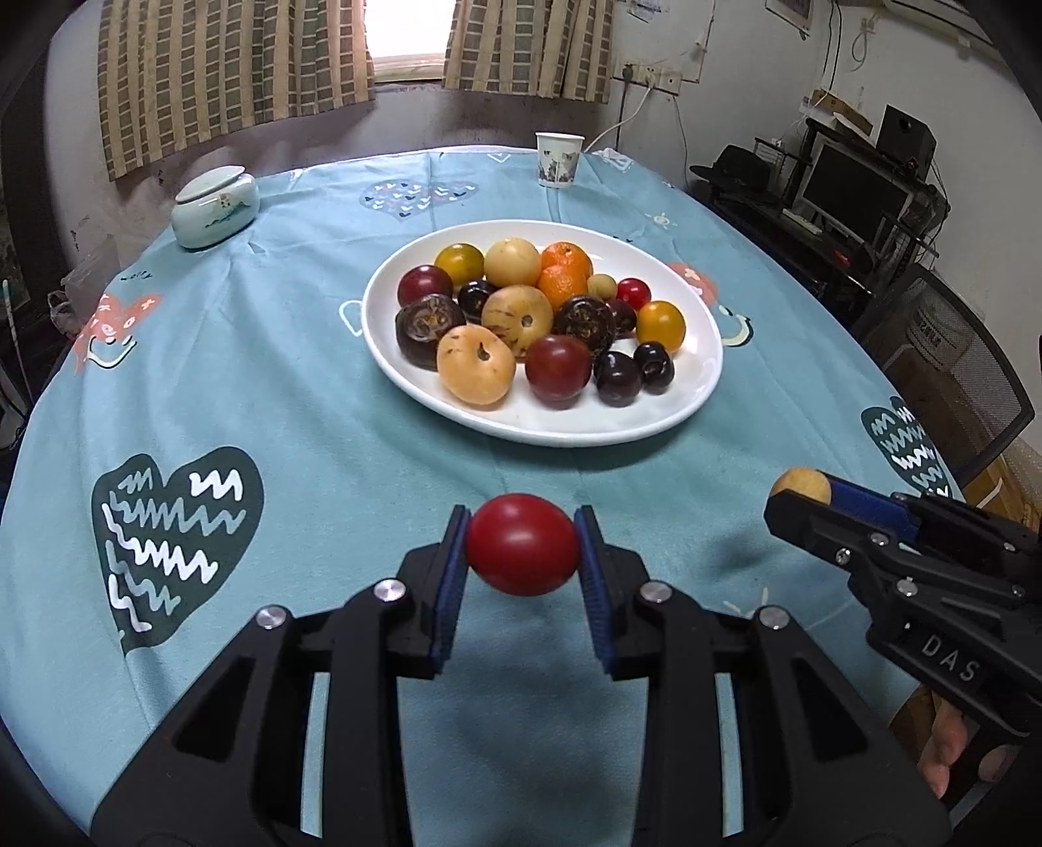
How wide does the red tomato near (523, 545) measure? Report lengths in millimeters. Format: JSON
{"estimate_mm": 30}
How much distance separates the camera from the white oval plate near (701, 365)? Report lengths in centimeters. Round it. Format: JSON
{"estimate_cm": 26}
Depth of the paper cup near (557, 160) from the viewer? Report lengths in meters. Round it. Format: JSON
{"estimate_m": 0.50}
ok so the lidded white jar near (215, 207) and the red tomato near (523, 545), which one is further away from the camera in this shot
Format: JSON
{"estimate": "lidded white jar"}
